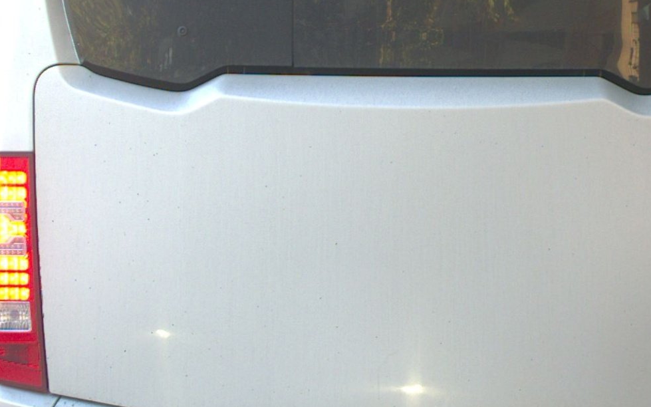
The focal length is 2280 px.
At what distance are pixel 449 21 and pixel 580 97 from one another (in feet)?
1.41

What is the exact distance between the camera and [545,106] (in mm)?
6495

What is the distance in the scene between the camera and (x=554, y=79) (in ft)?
21.3

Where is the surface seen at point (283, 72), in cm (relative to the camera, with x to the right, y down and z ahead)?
(-12, -37, 647)

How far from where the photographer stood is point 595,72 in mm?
6493

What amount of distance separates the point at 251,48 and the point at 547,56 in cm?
84

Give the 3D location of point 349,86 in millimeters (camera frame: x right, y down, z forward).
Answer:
(68, -329, 6469)

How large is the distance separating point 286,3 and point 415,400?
118 cm

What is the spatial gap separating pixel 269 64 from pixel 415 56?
416mm

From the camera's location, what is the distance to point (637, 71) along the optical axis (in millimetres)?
6521

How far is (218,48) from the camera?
21.3 ft

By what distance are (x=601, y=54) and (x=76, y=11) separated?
1502mm

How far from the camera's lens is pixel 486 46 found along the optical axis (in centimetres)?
650

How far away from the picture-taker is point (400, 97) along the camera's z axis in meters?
6.44

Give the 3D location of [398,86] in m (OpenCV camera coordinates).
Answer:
(0.21, -0.33, 6.45)

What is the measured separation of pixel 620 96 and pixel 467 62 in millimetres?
476

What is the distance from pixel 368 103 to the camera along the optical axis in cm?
646

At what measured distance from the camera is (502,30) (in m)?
6.54
